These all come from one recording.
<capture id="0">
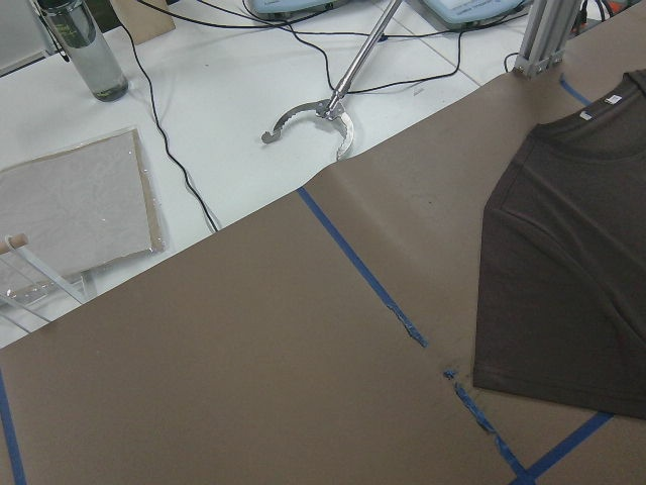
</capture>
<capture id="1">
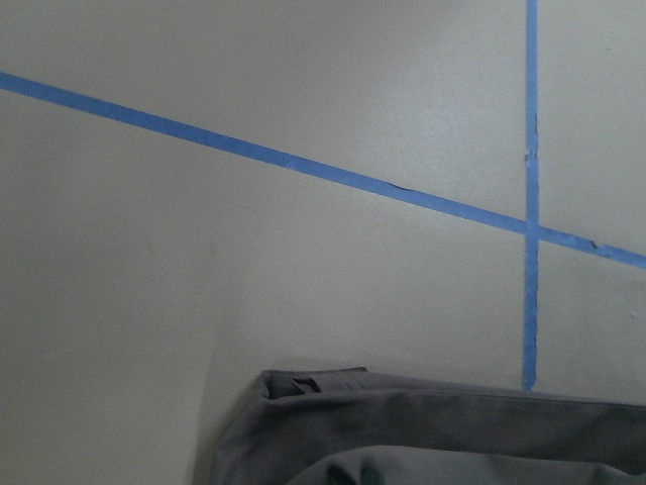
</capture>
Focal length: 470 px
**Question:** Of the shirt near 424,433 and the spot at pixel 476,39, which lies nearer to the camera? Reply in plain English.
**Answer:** Of the shirt near 424,433 and the spot at pixel 476,39, nearest the camera position is the shirt near 424,433.

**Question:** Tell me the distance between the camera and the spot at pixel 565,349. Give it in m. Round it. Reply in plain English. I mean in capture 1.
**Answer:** The depth at the spot at pixel 565,349 is 0.30 meters.

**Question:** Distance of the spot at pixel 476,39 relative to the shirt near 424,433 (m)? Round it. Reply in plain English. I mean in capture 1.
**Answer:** Measured point to point, the shirt near 424,433 and the spot at pixel 476,39 are 0.29 meters apart.

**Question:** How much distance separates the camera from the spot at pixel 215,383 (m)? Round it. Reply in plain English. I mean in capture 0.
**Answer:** Seen from the camera, the spot at pixel 215,383 lies at a depth of 0.48 meters.

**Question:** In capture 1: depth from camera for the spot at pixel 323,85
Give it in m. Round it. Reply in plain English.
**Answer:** From where the picture was taken, the spot at pixel 323,85 is about 0.31 meters away.

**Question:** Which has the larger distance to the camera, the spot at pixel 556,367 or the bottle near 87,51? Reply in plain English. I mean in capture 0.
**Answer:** Looking at the spot at pixel 556,367 and the bottle near 87,51, the one further back is the bottle near 87,51.

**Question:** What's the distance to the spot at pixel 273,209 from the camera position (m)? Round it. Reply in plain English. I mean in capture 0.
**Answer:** The spot at pixel 273,209 has a depth from the camera of 0.59 meters.

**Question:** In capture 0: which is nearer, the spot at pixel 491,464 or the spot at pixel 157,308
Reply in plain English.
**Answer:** The nearer to the camera, of the spot at pixel 491,464 and the spot at pixel 157,308, is the spot at pixel 491,464.

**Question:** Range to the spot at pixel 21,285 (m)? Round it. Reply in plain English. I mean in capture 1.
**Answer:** The depth at the spot at pixel 21,285 is 0.23 meters.

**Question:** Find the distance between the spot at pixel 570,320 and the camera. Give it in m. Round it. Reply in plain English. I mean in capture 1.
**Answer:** The distance between the lens and the spot at pixel 570,320 is 0.30 meters.

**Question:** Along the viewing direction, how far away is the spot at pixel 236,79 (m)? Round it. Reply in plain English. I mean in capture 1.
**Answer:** The camera is separated from the spot at pixel 236,79 by 0.30 meters.

